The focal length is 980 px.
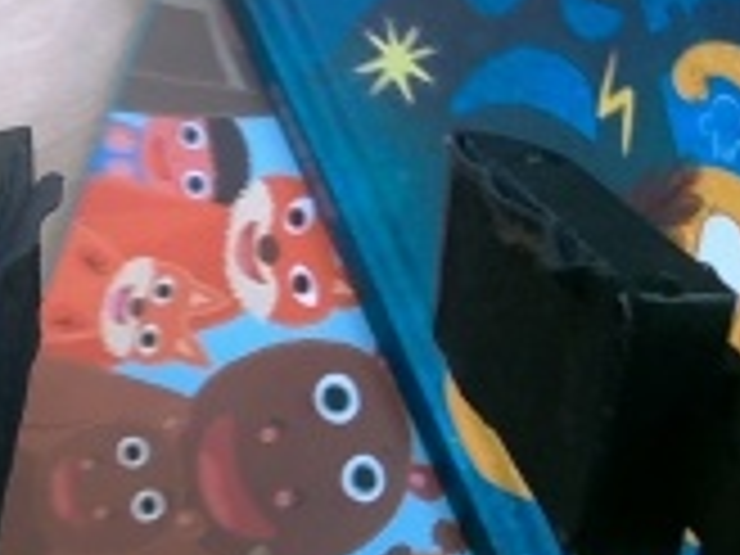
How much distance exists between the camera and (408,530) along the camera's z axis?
20.0 cm

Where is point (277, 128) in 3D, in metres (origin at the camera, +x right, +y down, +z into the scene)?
(-0.019, -0.030, 0.198)

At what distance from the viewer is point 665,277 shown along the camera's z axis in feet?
0.267

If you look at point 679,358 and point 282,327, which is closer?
point 679,358

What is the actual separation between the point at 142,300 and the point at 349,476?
5.2 centimetres

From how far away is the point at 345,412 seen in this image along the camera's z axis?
0.645 ft

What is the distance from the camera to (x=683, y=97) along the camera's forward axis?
0.776 ft

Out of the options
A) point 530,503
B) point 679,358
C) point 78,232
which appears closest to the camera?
point 679,358

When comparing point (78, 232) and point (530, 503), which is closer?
point (78, 232)

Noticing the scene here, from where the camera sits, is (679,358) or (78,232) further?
(78,232)

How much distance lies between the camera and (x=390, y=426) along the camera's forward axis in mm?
201

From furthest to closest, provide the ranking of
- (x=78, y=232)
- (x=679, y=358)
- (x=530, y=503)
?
(x=530, y=503) > (x=78, y=232) > (x=679, y=358)

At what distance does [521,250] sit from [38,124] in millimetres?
135

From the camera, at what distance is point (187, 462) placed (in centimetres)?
18.1

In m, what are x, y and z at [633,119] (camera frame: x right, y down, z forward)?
(0.056, -0.035, 0.229)

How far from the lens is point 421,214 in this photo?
20.1cm

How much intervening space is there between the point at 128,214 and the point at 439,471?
0.258ft

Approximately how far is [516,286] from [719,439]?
0.067 feet

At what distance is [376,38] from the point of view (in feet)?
0.664

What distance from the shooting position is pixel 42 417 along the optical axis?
0.169m

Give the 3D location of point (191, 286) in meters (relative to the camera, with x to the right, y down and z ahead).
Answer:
(-0.034, 0.002, 0.185)

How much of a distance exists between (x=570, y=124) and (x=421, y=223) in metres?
0.044
